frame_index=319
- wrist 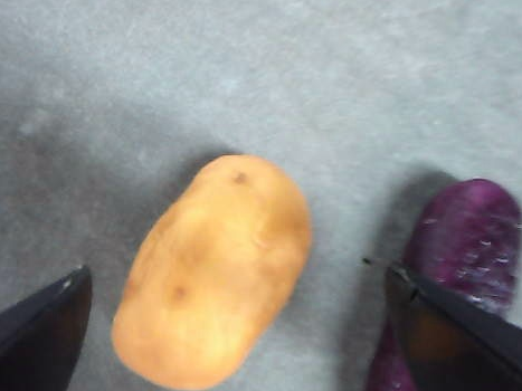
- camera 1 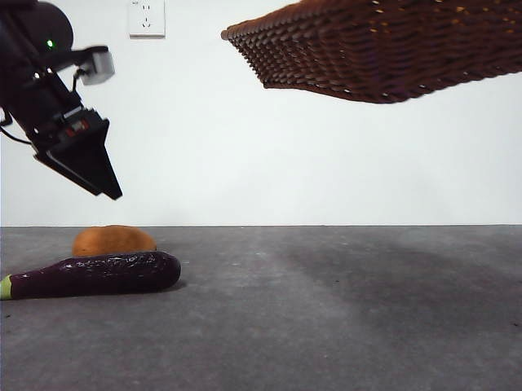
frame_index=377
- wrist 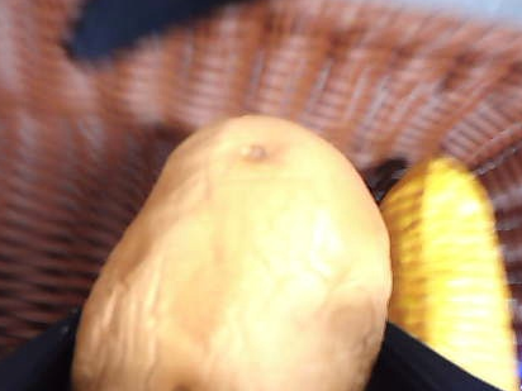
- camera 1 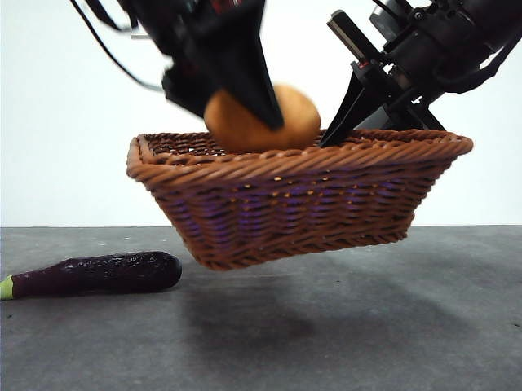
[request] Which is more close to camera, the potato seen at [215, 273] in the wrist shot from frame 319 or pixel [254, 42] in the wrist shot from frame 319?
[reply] the potato seen at [215, 273] in the wrist shot from frame 319
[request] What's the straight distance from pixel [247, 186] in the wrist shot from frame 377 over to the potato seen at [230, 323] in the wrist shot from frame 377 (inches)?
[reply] 1 inch
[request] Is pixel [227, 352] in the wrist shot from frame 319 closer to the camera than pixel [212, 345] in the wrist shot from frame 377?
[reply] no
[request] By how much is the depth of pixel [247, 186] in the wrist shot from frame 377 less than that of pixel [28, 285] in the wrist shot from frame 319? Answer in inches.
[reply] 5 inches
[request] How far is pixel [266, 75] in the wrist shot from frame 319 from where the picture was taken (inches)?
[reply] 10 inches
